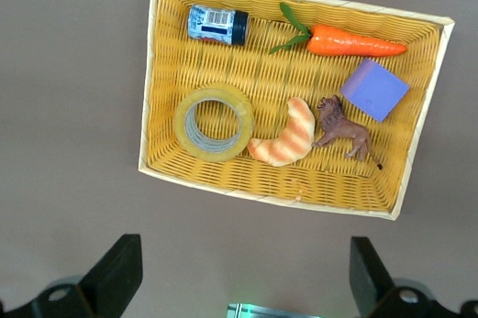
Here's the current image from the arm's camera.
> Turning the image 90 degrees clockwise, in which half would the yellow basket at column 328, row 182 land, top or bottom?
bottom
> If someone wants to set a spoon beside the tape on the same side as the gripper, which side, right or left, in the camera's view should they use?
right
